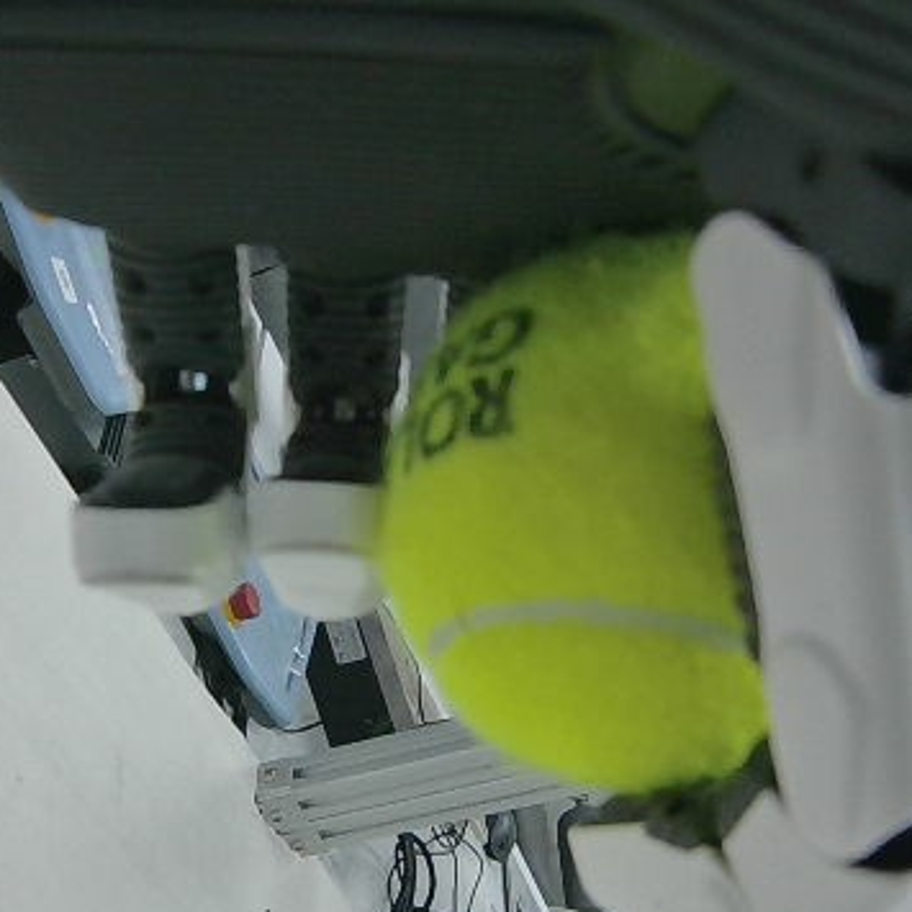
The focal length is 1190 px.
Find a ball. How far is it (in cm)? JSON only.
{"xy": [584, 512], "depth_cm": 10.1}
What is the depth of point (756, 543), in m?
0.086
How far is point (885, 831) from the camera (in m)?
0.083
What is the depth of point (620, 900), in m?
0.123
